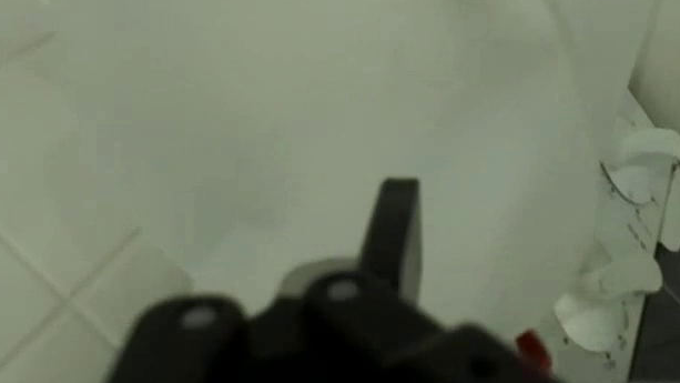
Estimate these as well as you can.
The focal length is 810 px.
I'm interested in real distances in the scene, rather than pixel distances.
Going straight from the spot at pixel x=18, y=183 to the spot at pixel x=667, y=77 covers 12.8 inches.
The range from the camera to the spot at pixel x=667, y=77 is 13.5 inches.
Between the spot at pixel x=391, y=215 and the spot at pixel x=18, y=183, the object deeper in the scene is the spot at pixel x=18, y=183.
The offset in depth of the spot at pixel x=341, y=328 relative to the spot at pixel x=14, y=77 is -14.2 inches.
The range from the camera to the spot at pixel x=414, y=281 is 5.6 inches.
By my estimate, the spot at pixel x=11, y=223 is 17.5 inches from the camera.
